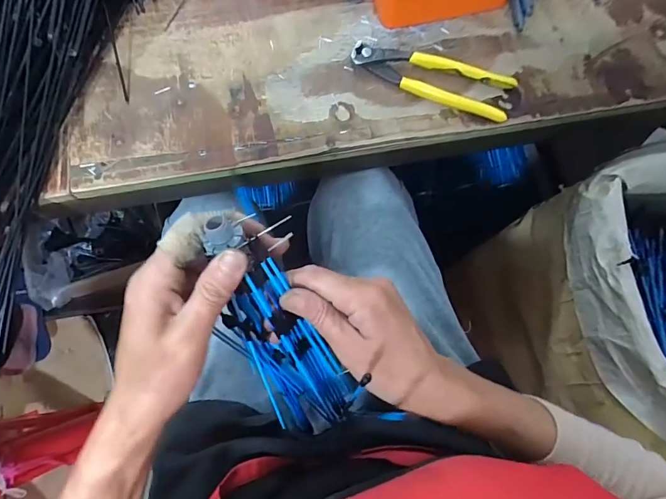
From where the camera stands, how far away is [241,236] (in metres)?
0.23

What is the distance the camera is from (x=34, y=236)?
0.87 meters

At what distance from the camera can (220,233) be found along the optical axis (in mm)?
224

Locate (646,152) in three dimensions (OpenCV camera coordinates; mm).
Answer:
(329, -102, 453)

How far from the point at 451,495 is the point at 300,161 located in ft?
0.99

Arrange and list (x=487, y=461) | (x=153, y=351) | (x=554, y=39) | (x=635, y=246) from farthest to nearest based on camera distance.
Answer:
(x=635, y=246)
(x=554, y=39)
(x=487, y=461)
(x=153, y=351)

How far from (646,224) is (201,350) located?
603 mm

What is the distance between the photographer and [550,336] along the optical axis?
0.52m

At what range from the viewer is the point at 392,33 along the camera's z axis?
1.449ft

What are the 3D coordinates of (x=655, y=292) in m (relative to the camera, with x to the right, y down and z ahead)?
(0.405, 0.055, 0.544)

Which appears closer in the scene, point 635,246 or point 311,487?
point 311,487

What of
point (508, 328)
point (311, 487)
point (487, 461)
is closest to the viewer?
point (487, 461)

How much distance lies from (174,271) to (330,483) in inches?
11.55

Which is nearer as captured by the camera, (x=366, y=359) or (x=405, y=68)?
(x=366, y=359)

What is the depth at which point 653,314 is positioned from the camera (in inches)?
21.07

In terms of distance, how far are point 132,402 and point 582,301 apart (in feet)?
1.46

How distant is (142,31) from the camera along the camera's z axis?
0.43 metres

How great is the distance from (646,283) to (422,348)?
1.398ft

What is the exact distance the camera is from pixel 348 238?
444 millimetres

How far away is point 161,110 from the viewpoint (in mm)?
402

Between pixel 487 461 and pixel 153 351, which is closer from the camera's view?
pixel 153 351

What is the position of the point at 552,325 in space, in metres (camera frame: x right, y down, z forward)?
(0.266, 0.093, 0.515)

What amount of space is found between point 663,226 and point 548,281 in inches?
7.22
